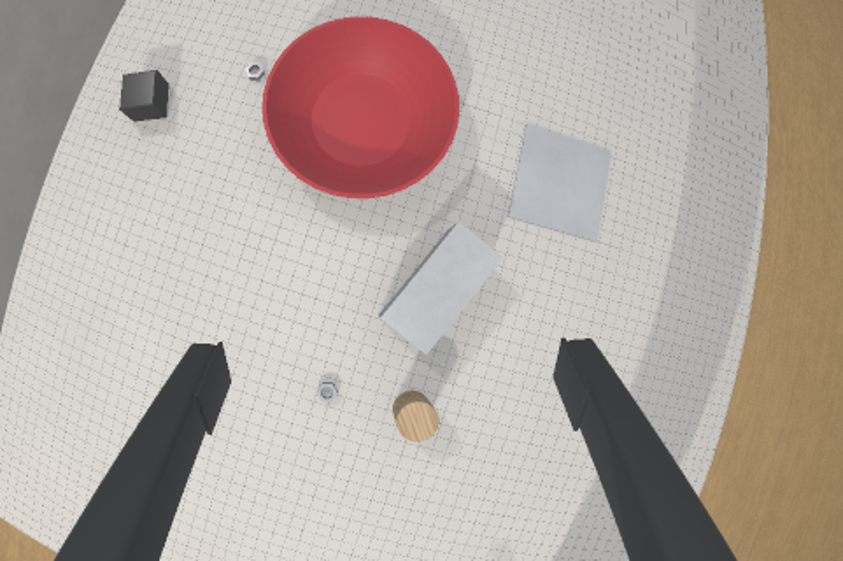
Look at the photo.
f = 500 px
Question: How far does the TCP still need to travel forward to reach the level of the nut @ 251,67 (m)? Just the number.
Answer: 0.291

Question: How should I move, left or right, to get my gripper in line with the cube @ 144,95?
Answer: left

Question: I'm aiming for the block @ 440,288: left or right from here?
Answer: right

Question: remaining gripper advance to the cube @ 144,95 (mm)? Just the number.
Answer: 250

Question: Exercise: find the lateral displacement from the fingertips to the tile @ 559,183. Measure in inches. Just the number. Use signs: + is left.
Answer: -5.1

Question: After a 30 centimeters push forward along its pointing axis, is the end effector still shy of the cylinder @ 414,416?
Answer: no

